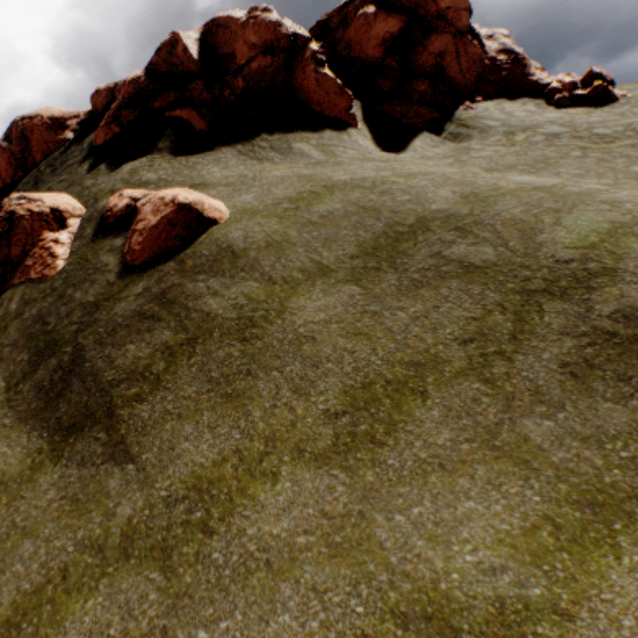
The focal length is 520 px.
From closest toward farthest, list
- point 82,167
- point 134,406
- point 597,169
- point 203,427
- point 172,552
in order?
point 172,552 → point 203,427 → point 134,406 → point 597,169 → point 82,167

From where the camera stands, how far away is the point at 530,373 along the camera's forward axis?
9.64 meters

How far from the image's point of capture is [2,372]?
486 inches

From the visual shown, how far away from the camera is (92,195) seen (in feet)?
58.8

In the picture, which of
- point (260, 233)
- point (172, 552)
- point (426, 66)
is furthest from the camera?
point (426, 66)

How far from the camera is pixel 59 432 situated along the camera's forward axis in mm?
9777

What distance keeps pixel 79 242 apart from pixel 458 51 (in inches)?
866

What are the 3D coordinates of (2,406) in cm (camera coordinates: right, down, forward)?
(-726, 200, 1116)

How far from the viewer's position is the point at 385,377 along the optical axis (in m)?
9.74

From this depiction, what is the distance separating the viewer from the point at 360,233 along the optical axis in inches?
526

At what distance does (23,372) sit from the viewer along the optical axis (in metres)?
11.9

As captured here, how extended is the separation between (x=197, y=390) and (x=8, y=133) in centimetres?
2723

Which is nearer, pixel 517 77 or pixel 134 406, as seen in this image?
pixel 134 406

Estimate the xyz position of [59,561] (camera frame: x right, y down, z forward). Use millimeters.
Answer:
(-3862, 3607, 7375)

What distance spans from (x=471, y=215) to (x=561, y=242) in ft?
7.21

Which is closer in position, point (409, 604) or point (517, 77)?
point (409, 604)

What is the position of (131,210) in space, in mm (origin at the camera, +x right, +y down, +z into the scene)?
(-5798, -3359, 15440)

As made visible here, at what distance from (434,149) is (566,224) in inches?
420

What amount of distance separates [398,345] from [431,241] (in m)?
3.59

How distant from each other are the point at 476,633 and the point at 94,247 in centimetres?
1357

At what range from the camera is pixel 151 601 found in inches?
261

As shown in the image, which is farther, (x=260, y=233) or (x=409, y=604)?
(x=260, y=233)

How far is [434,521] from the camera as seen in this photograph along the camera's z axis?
7480mm
